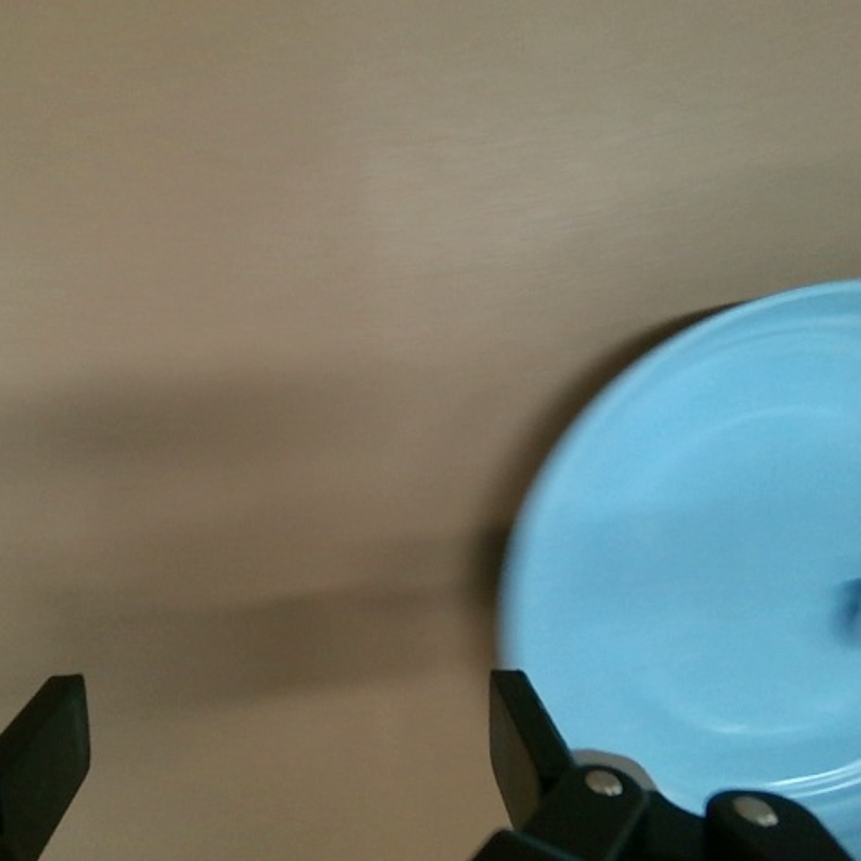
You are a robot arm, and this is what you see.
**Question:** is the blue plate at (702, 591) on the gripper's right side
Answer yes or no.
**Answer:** Yes

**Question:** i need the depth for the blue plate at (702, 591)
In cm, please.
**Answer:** Looks like 23.3 cm.

